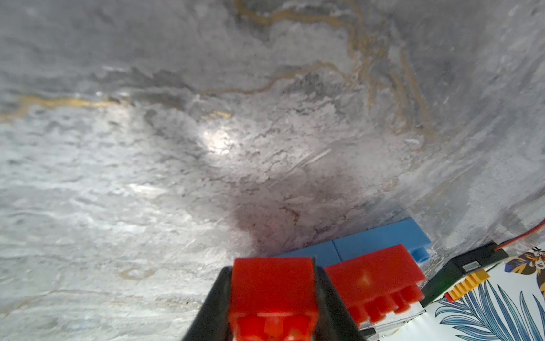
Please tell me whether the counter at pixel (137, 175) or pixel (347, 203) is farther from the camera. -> Pixel (347, 203).
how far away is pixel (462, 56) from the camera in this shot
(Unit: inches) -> 3.0 inches.
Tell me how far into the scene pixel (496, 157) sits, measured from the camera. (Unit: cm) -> 13.4 centimeters.
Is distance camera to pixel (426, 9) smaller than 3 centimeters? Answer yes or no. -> No.
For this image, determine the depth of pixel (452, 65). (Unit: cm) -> 7.8 centimeters.
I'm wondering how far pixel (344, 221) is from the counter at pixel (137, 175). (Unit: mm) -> 110 millimeters.
